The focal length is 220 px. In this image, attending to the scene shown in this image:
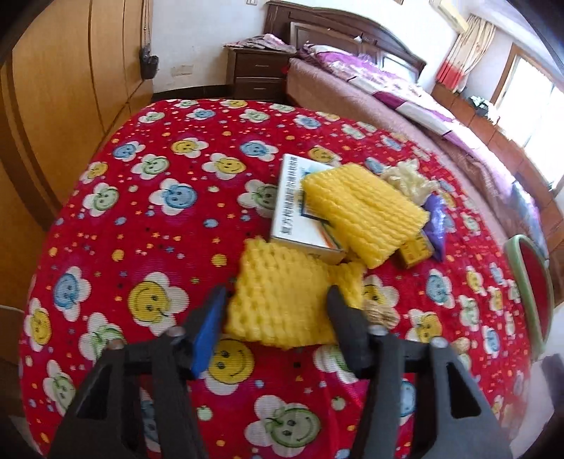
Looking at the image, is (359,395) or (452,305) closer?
(359,395)

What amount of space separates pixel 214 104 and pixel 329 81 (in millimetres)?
1049

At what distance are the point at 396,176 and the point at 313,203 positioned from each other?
0.10 meters

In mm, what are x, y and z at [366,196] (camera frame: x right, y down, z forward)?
(59, -25, 138)

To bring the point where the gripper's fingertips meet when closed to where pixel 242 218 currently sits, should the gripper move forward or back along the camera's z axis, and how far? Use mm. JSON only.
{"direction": "forward", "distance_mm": 25}

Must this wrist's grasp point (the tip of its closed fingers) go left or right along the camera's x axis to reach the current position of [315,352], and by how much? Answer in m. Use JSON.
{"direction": "right", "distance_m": 0.021}

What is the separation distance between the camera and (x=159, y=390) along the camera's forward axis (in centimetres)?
4.5

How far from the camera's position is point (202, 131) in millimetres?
220

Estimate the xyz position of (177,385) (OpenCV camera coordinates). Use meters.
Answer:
(-0.031, 0.046, 0.048)

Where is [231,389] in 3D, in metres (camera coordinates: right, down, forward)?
(-0.025, 0.080, 0.089)

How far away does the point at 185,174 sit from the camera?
6.84 inches

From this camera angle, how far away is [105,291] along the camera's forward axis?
4.03 inches

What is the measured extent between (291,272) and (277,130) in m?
0.19

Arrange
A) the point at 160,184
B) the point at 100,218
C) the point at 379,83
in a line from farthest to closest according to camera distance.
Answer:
the point at 379,83
the point at 160,184
the point at 100,218

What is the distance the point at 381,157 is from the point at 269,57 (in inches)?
58.24

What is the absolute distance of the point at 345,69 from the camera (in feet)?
3.56

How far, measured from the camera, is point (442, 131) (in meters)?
0.67

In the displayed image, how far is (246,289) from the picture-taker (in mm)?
109

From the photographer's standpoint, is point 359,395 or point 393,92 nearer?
point 359,395

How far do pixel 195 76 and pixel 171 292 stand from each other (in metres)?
1.91

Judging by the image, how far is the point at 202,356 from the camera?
0.07 metres

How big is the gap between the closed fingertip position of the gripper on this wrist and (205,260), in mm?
50

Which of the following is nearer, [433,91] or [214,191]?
[214,191]

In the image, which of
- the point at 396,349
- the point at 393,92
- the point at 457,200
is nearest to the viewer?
the point at 396,349

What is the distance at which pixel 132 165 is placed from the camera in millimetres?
171

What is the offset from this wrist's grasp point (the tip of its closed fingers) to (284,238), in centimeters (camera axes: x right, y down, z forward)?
(0.3, -3.2, -0.6)

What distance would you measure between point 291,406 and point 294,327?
4.6 centimetres
